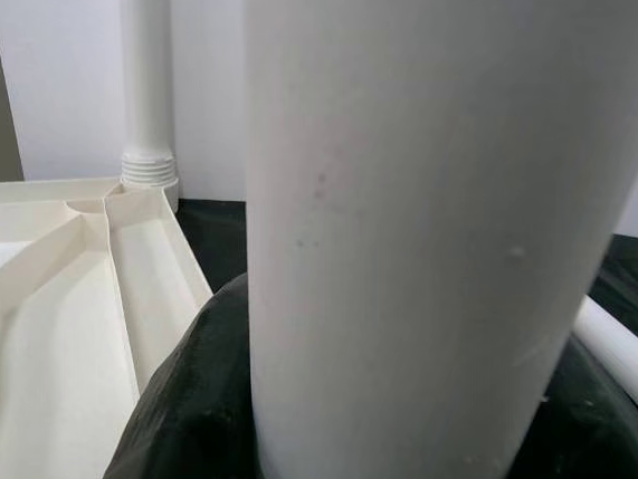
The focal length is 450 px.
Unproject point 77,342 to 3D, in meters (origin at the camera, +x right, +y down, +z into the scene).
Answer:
(-0.162, 0.069, 0.300)

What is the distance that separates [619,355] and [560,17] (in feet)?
1.167

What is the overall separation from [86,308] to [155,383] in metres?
0.312

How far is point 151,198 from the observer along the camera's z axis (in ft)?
1.520

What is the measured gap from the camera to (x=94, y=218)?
0.407 metres

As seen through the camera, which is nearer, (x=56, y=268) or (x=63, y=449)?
(x=63, y=449)

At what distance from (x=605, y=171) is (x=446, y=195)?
18 mm

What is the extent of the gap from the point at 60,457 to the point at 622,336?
373 millimetres

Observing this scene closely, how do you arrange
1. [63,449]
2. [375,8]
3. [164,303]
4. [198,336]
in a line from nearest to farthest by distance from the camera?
[375,8] < [198,336] < [63,449] < [164,303]

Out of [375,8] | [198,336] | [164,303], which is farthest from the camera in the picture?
[164,303]

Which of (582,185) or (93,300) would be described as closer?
(582,185)

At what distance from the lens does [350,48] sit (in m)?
0.046

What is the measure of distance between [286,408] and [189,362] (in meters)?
0.015

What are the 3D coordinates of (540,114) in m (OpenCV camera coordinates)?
(0.023, -0.013, 0.046)

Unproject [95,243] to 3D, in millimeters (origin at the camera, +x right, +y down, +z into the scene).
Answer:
(-207, 4, 415)

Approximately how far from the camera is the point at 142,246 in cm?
41.6

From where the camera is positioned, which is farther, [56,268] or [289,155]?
[56,268]

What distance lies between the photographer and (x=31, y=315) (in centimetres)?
31.8

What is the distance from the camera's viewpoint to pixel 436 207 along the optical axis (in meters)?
0.050

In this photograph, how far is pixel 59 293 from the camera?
13.75 inches

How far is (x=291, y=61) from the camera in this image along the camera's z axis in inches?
1.95

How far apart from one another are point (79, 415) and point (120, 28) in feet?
1.228

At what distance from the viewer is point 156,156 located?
19.01 inches
